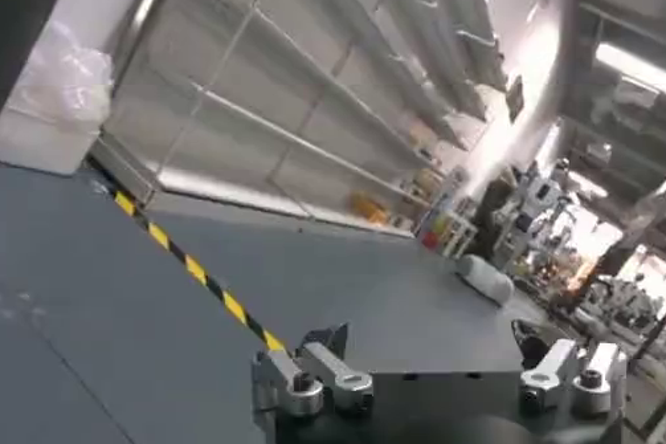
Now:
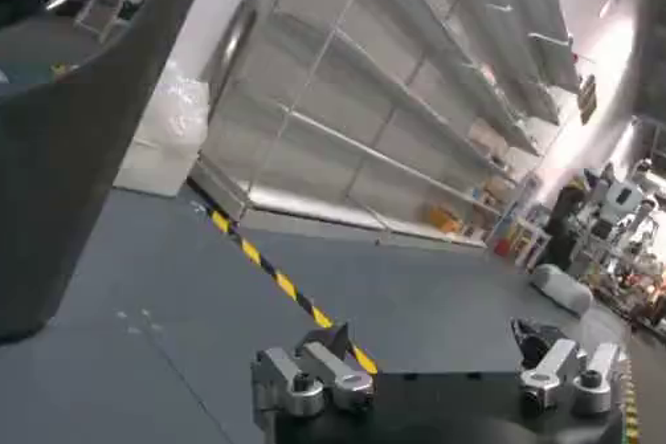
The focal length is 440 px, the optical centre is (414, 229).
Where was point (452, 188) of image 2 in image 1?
[380, 179]
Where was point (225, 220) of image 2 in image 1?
[131, 202]
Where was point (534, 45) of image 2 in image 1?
[462, 43]
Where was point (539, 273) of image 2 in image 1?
[463, 264]
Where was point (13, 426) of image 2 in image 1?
out of view
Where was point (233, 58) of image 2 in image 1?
[142, 31]
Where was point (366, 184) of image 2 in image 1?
[290, 171]
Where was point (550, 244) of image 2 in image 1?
[477, 236]
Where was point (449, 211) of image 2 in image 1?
[377, 201]
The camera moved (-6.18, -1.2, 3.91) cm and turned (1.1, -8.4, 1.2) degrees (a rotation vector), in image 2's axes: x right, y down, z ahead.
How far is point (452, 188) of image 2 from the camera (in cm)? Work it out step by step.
Same point in image 1: (380, 179)
Lens distortion: small
Without the rotation = (380, 179) rotated by (-1.1, 8.4, -1.2) degrees = (444, 188)
Parallax in x = 444 - 452 = -8 px, too small to triangulate
Estimated depth ≈ 347.4 cm
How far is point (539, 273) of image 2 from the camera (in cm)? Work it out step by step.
Same point in image 1: (463, 264)
Lens distortion: small
Without the rotation = (463, 264) rotated by (-1.1, 8.4, -1.2) degrees = (531, 272)
Parallax in x = 531 - 539 = -8 px, too small to triangulate
Estimated depth ≈ 413.8 cm
